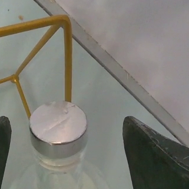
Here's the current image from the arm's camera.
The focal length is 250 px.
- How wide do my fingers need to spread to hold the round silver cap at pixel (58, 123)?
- About 3.0 cm.
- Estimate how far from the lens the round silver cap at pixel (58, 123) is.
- About 14.2 cm.
